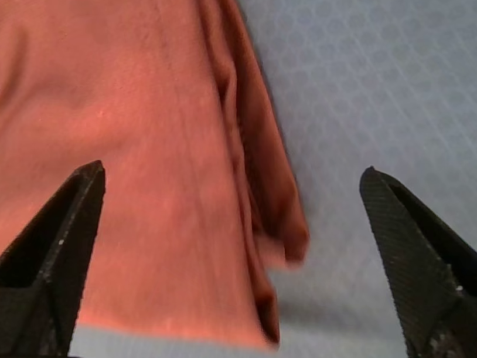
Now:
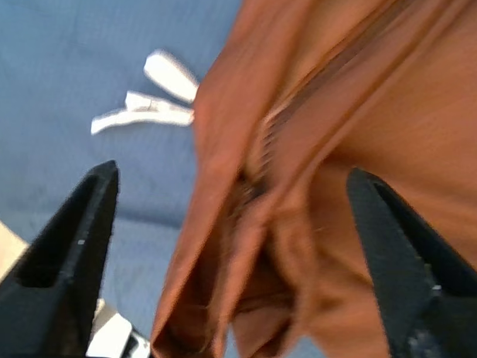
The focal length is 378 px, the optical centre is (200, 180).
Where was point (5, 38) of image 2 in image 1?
out of view
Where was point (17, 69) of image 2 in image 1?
out of view
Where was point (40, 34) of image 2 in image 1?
out of view
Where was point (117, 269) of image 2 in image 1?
out of view
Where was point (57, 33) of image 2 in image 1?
out of view
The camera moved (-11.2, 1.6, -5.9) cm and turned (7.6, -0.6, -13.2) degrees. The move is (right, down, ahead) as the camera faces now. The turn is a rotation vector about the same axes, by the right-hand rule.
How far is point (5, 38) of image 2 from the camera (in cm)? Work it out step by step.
In image 1: out of view, so can't triangulate
Depth by eye ≈ 32.4 cm
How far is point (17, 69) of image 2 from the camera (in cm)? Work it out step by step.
In image 1: out of view, so can't triangulate
Depth by eye ≈ 32.5 cm
